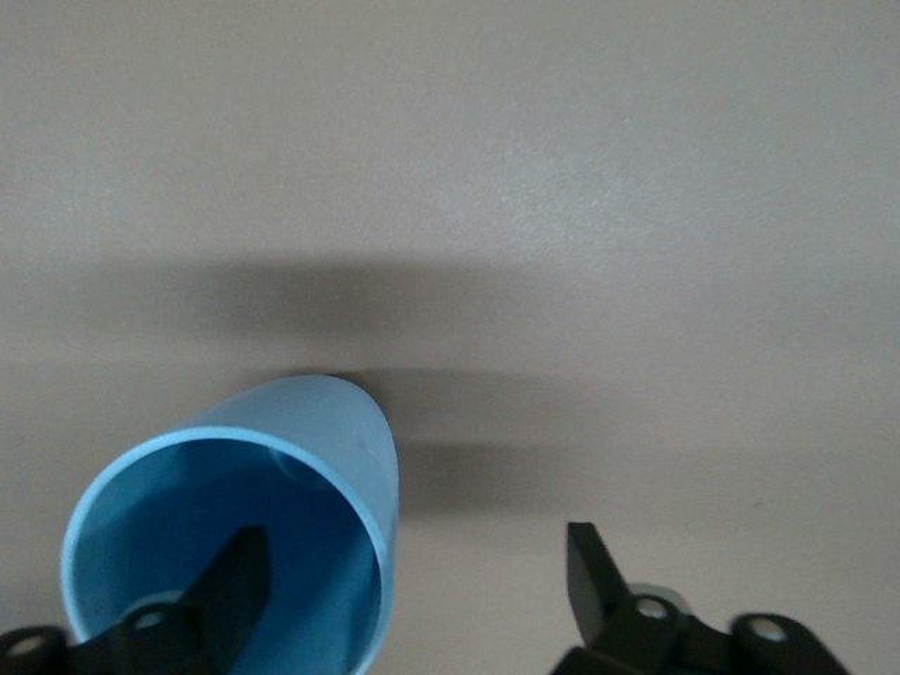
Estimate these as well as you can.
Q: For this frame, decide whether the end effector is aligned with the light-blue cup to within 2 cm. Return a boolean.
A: False
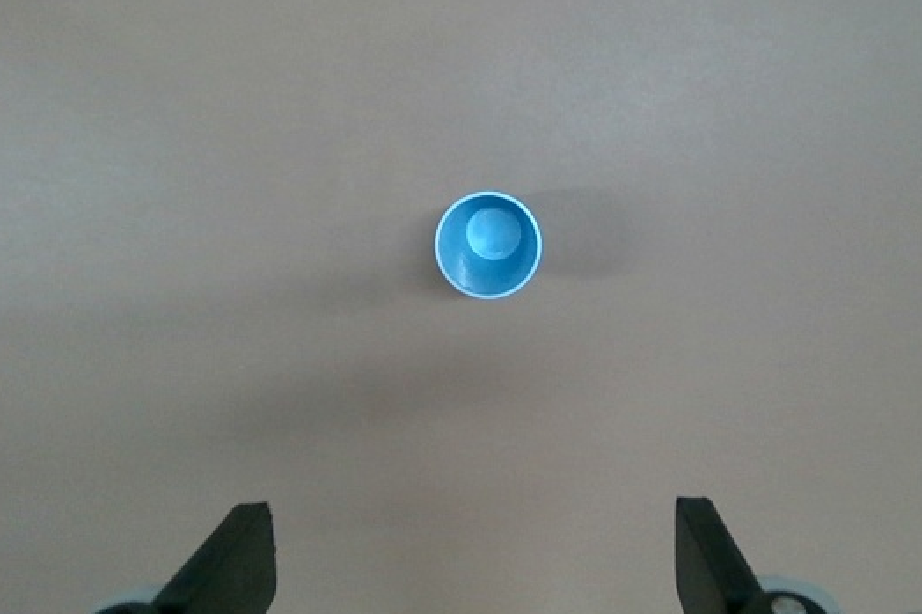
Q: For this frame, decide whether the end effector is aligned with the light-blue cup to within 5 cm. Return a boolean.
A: True
